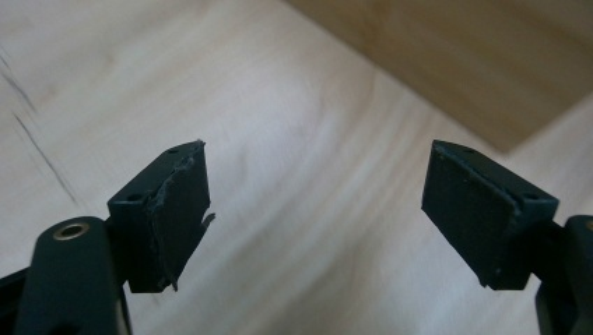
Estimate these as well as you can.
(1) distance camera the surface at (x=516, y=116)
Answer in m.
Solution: about 0.127 m
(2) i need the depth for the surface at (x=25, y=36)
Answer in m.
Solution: about 0.171 m
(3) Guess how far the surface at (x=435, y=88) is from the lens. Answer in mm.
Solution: about 148 mm
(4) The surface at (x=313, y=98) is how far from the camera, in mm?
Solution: about 157 mm
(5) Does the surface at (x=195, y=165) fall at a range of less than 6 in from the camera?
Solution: yes
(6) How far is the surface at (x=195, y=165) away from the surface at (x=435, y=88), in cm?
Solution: about 12.2 cm
